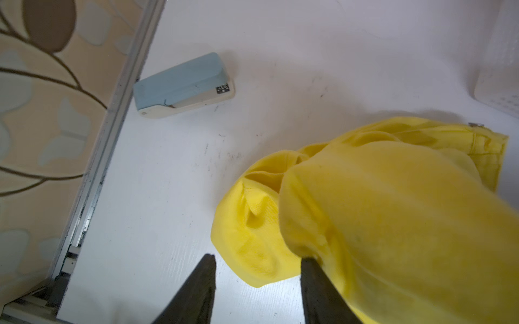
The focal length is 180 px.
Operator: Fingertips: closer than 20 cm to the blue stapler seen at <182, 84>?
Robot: nope
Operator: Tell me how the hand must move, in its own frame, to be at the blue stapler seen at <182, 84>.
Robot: 10.6 cm left, 6.4 cm up, 20.8 cm forward
